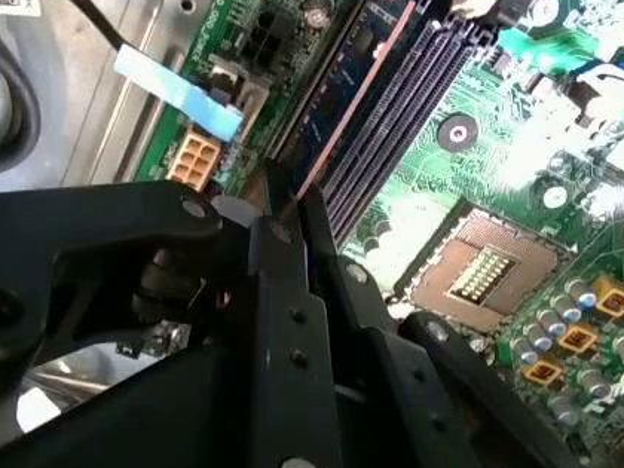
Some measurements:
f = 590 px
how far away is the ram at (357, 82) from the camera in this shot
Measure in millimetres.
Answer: about 161 millimetres
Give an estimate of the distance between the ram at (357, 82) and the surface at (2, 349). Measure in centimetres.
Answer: about 12.2 centimetres
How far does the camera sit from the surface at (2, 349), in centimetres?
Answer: about 6.2 centimetres
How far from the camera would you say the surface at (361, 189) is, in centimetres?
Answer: about 17.8 centimetres
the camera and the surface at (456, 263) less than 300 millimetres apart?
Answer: yes
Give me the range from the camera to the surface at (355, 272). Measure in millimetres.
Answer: about 125 millimetres
